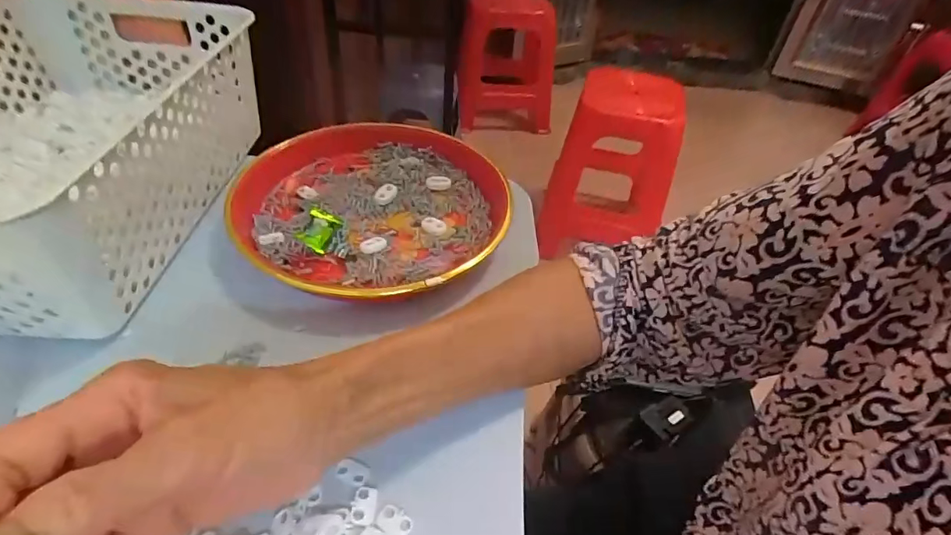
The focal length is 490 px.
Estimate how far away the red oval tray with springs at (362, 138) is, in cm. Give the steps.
Edge pixels: (223, 210), (511, 210)
Physical span ~ 24.0 cm
Span in the image = 511 - 223 = 288 px
Distance from the camera = focal length * physical span / span in the image = 490 * 24.0 / 288 = 40.8 cm
